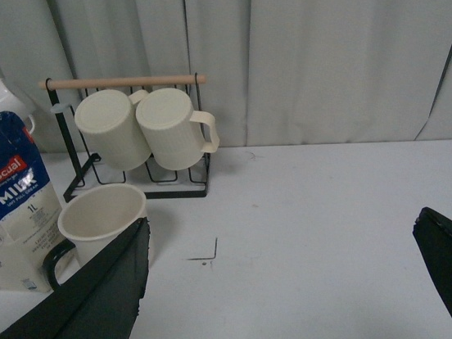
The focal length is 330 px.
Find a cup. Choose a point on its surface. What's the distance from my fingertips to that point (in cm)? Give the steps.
Where the fingertips would meet: pixel (268, 219), depth ≈ 10.0 cm
Cup: pixel (169, 119), depth ≈ 41.5 cm
Ahead = object depth - fingertip depth = 41.5 - 10.0 = 31.5 cm
Right of the fingertips ≈ -10.2 cm
Down from the fingertips ≈ -5.6 cm
Total distance = √(ahead² + right² + down²) = √(31.5² + (-10.2)² + (-5.6)²) = 33.6 cm
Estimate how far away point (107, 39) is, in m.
0.49
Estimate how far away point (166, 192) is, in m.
0.52
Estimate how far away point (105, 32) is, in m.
0.49
